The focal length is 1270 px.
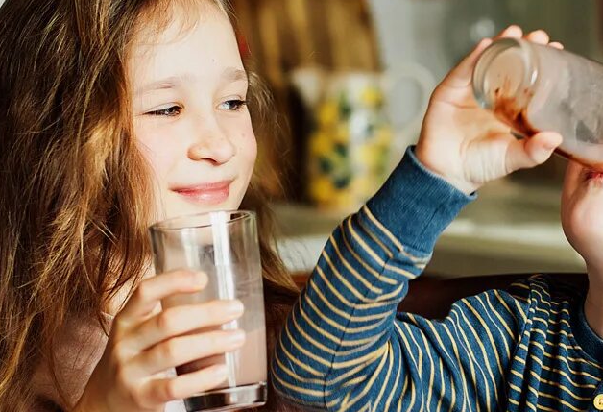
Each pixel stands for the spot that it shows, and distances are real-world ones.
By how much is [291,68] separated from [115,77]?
1542 millimetres

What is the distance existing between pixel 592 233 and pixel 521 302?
17cm

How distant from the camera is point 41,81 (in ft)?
3.87

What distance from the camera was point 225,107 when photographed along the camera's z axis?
3.81 ft

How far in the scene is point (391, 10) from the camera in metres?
2.98

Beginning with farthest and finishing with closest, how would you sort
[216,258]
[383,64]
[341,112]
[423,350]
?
[383,64], [341,112], [423,350], [216,258]

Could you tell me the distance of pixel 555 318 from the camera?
1093 mm

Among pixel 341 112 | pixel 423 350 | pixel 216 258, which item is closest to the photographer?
pixel 216 258

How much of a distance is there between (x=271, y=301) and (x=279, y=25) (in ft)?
4.92

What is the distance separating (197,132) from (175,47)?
8 cm

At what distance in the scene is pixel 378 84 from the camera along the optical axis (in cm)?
248

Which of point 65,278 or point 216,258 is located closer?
point 216,258

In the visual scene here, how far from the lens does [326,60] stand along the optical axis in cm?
271

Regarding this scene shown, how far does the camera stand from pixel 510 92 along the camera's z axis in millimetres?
892

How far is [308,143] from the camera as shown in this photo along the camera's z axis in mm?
2529

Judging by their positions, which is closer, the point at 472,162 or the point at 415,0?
the point at 472,162

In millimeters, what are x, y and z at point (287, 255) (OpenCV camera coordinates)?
(-18, 65, 1670)

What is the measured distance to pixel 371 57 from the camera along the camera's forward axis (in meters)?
2.76

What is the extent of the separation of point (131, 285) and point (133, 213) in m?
0.07

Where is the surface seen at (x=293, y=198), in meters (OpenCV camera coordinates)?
(-0.02, -0.02, 2.69)

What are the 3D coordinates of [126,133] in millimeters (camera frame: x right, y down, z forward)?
(-152, -63, 1126)

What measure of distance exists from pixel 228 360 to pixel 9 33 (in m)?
0.51
